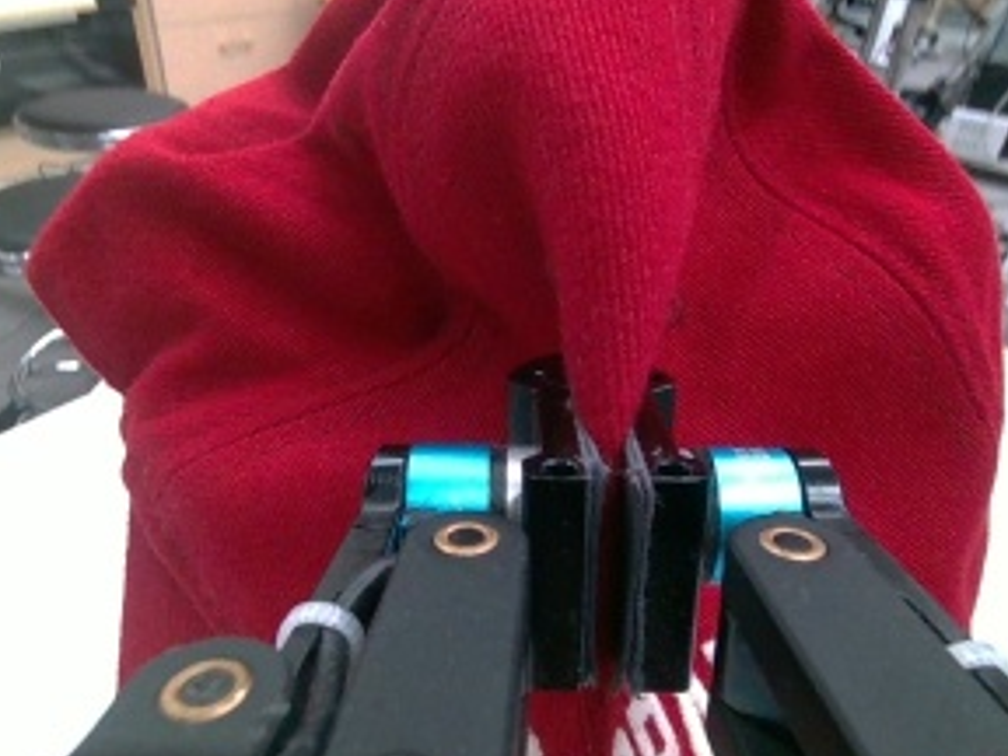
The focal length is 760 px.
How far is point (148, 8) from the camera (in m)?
2.44
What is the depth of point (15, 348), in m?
1.59
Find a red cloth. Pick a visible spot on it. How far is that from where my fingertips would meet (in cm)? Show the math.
Where the fingertips would meet: at (575, 435), depth ≈ 11.4 cm
Red cloth: at (579, 162), depth ≈ 9.0 cm
Forward = object depth - fingertip depth = 9.0 - 11.4 = -2.4 cm
Right of the fingertips ≈ -0.2 cm
Down from the fingertips ≈ -3.4 cm
Straight-line distance = √(forward² + right² + down²) = √((-2.4)² + (-0.2)² + (-3.4)²) = 4.2 cm
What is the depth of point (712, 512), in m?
0.08
